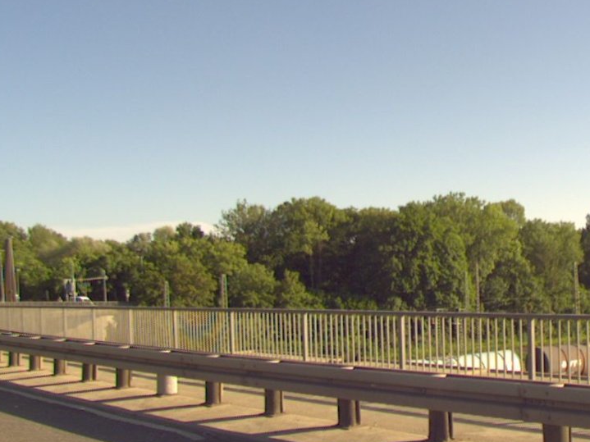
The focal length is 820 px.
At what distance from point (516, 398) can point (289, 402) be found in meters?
4.11

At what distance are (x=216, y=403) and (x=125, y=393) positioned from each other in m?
2.12

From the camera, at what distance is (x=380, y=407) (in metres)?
9.25

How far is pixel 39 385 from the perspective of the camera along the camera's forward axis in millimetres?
13622

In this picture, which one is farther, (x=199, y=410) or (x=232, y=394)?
(x=232, y=394)

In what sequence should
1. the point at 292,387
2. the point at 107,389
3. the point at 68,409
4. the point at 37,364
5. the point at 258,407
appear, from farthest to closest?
the point at 37,364 → the point at 107,389 → the point at 68,409 → the point at 258,407 → the point at 292,387

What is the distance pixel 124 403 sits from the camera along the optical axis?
11.2m

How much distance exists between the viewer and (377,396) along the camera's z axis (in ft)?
25.1

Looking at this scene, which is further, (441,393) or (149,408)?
(149,408)

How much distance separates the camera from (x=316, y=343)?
44.0ft

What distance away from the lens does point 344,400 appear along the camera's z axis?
27.6 ft

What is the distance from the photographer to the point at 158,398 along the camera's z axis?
36.6ft

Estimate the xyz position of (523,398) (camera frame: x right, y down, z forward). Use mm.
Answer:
(1832, 1382, 6322)

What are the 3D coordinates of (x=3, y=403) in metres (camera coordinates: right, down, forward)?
(-3.98, 2.49, 12.04)

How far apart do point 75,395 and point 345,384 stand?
18.5 ft

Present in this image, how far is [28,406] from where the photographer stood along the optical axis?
1172cm

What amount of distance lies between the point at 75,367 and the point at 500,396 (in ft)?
35.3

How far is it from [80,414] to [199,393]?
1503 mm

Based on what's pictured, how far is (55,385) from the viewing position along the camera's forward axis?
13.5m

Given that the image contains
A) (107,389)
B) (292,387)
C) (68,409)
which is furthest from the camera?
(107,389)

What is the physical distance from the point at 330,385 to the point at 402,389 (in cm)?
101

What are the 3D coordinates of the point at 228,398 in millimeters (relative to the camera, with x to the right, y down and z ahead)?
(-831, 2208, 10637)

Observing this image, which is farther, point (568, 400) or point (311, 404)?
point (311, 404)
